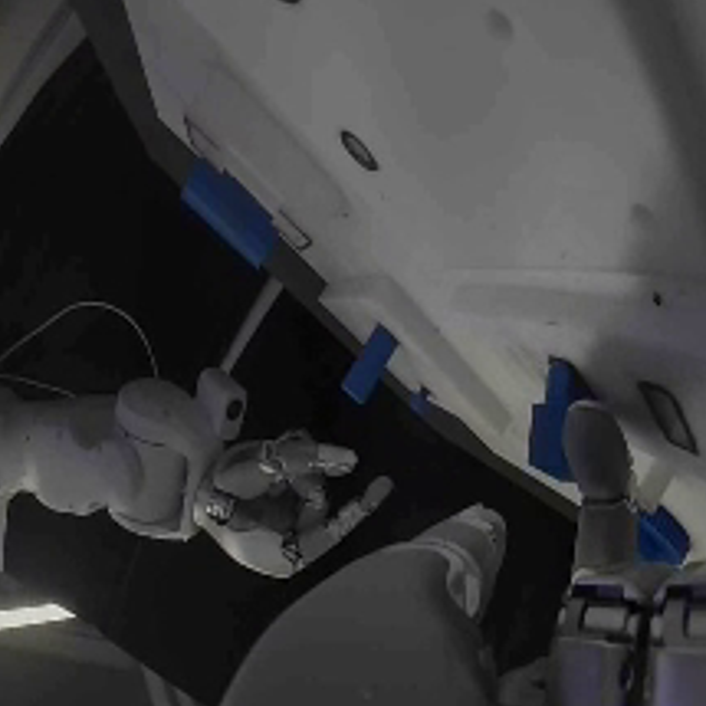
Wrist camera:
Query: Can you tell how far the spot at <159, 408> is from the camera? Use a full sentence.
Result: Measured from the camera, the spot at <159, 408> is 41.8 cm away.
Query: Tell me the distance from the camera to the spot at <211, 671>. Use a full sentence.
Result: The depth at the spot at <211, 671> is 117.3 cm.
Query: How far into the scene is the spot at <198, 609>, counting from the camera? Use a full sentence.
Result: Measured from the camera, the spot at <198, 609> is 118.3 cm away.
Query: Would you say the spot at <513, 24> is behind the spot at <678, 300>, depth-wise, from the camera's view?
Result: No
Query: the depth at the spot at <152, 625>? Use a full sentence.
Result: The spot at <152, 625> is at a depth of 120.9 cm.
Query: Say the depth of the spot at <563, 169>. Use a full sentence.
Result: The depth of the spot at <563, 169> is 6.3 cm.
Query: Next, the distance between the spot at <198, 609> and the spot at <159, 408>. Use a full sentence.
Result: In the real scene, the spot at <198, 609> and the spot at <159, 408> are separated by 95.5 cm, point to point.
